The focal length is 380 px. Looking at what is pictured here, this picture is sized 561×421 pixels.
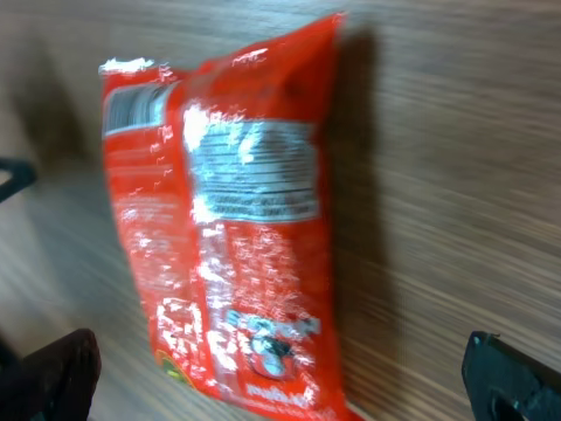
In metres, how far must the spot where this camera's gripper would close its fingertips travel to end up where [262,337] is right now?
0.04

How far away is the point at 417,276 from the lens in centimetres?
12.8

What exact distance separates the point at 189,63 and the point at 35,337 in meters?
0.33

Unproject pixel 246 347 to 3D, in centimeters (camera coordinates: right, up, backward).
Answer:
(-1.2, -5.0, -13.7)

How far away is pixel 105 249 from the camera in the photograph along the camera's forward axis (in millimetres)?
241

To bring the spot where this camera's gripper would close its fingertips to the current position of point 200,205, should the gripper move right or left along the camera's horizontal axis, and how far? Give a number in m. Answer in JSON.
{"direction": "left", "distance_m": 0.027}

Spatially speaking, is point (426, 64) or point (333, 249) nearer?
point (426, 64)

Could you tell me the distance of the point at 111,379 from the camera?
0.938 ft

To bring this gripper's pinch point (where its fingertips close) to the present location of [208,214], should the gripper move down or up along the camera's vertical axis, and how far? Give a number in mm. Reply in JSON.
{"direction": "up", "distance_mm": 33}

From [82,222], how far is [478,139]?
23.6 cm

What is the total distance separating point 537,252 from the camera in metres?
0.11

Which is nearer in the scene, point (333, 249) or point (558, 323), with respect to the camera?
point (558, 323)

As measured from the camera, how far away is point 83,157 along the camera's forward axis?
0.746 ft

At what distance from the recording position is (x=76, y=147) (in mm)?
229

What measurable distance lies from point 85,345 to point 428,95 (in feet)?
0.37

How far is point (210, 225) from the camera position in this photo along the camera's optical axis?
12.8 cm

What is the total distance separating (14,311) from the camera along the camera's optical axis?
0.37 metres

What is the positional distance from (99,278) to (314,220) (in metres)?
0.19

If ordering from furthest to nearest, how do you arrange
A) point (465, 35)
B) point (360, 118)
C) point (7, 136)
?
1. point (7, 136)
2. point (360, 118)
3. point (465, 35)

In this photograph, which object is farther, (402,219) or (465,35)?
(402,219)

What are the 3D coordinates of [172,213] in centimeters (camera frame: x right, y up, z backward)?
(-4.0, -0.1, -14.1)

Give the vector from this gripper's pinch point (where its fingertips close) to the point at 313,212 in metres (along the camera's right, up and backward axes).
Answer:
(0.010, 0.034, -0.025)

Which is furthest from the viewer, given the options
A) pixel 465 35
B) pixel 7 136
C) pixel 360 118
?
pixel 7 136

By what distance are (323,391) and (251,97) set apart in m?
0.10

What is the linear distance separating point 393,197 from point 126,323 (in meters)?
0.20

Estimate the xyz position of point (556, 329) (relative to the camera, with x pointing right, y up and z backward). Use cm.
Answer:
(8.0, -3.4, -10.8)

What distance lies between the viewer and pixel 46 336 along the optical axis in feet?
1.12
